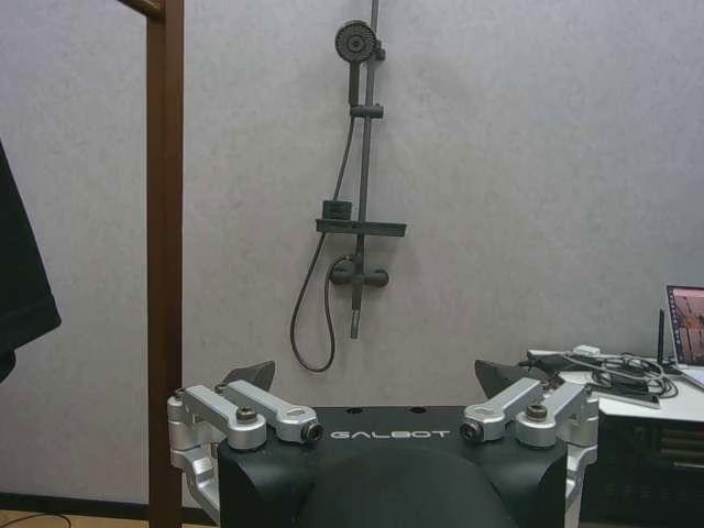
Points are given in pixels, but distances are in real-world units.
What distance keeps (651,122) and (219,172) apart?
4.645ft

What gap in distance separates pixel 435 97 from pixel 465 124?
0.440 feet

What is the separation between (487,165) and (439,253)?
1.072ft

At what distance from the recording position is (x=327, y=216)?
1.340 metres

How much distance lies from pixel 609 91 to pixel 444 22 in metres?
0.572

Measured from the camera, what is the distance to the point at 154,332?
0.665 meters

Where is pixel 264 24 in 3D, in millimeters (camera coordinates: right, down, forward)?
(-291, -800, 1410)

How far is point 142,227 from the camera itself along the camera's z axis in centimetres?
149.3

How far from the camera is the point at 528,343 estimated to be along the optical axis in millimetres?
1467

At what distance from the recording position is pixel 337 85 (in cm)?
141.8

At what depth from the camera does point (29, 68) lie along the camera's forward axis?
1.461 m

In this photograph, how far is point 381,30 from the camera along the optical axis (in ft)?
4.557

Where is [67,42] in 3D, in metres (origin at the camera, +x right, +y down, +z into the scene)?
(-0.959, -0.763, 1.446)

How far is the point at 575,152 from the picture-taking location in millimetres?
1401

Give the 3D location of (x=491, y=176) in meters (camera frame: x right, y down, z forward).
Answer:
(0.450, -0.306, 1.422)

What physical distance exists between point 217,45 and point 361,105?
51.9 centimetres

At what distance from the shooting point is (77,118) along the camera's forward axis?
4.821ft

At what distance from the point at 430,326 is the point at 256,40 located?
1.109 meters
